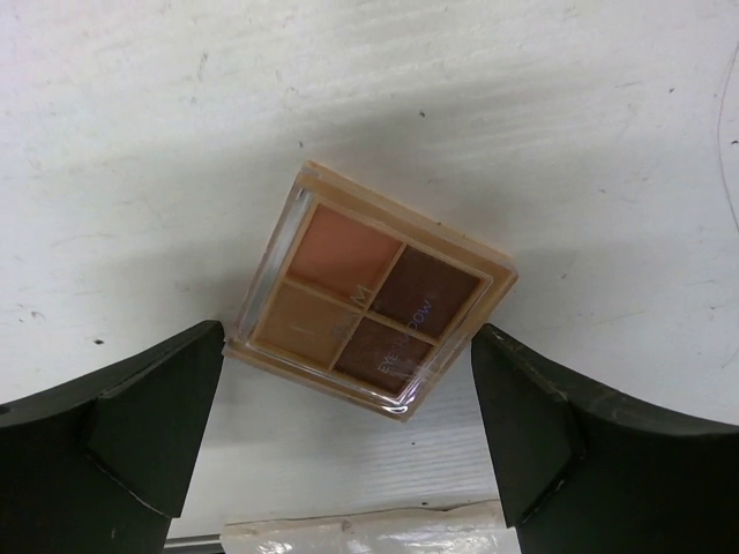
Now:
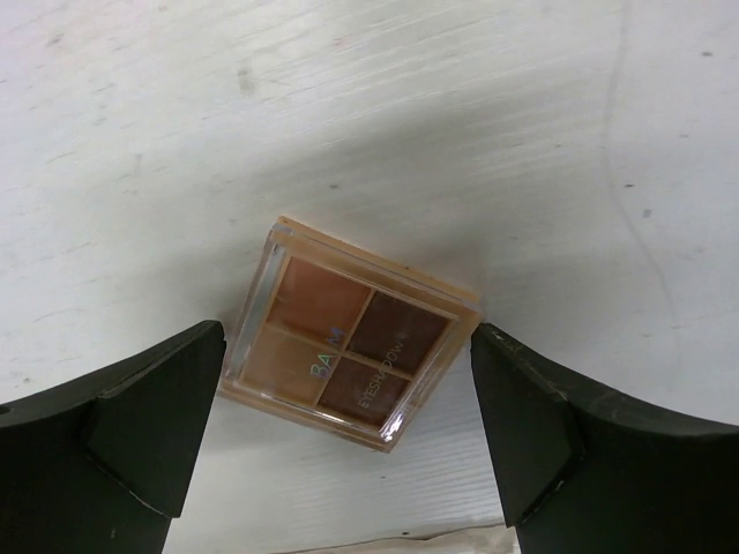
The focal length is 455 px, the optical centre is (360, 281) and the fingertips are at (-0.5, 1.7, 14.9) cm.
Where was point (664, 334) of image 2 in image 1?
[731, 308]
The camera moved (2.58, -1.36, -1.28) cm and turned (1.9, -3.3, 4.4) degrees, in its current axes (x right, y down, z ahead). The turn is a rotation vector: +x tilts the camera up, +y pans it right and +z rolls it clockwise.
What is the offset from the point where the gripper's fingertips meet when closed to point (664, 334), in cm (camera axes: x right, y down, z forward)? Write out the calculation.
Same point in image 1: (731, 308)
Lens distortion: small
Corrected for the turn = (731, 308) rotated by (-1.9, 3.3, -4.4) degrees = (779, 294)
Parallax in x = 779 - 664 = 115 px
Pixels from centre = 779 - 360 = 419 px
Depth = (focal length * move right - pixels from centre * move ahead) / parallax = (455 * 2.58 - 419 * (-1.28)) / 115 = (1173.9 - (-536.32)) / 115 = 1710.22 / 115 = 14.9 cm
Right of the camera: about 10.1 cm
Down from the camera: about 1.8 cm
From the fingertips = (right, down, depth) - fingertips = (10.1, 1.8, 14.9) - (-0.5, 1.7, 14.9) = (10.6, 0.1, 0.0) cm
Is that point where the fingertips would close? no
